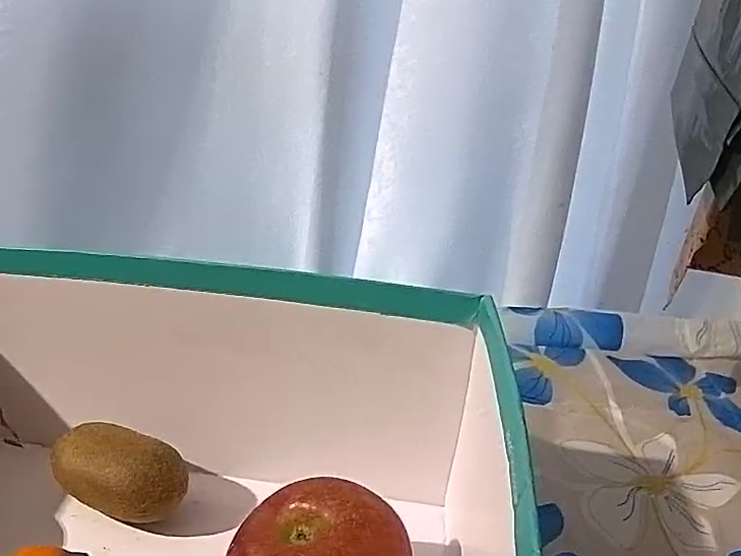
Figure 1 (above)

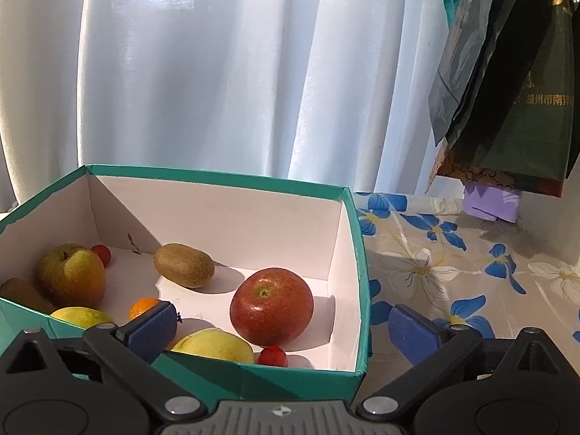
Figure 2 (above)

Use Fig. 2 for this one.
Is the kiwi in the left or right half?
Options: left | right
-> left
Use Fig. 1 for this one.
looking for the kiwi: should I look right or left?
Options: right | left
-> left
